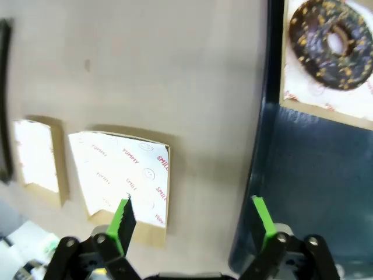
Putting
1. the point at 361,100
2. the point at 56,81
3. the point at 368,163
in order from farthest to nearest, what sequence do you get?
the point at 56,81, the point at 368,163, the point at 361,100

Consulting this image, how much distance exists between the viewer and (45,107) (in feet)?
0.962

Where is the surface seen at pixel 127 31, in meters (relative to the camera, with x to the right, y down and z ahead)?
(-0.073, -0.140, 0.226)

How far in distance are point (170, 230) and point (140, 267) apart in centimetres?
12.1

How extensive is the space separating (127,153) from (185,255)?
172 mm

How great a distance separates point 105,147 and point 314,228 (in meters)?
0.289

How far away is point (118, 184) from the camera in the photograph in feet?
0.931

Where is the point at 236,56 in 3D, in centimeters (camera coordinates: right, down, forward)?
(5.2, -9.2, 20.2)

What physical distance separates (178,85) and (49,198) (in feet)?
0.996

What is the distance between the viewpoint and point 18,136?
303 millimetres

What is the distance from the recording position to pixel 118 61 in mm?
239

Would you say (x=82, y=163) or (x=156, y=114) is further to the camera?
(x=82, y=163)

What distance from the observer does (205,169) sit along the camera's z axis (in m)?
0.243

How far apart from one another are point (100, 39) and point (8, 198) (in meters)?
0.520

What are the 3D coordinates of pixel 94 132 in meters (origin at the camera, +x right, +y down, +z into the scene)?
(-0.115, -0.016, 0.246)

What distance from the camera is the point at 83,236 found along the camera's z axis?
347 millimetres

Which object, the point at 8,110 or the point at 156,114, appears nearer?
the point at 156,114

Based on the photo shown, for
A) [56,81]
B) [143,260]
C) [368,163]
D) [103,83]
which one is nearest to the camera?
[368,163]

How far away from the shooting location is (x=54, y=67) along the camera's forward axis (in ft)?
0.886

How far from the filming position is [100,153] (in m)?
0.265

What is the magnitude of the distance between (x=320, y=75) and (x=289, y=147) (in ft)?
0.273

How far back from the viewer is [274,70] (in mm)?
177

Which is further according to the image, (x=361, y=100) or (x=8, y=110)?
(x=8, y=110)
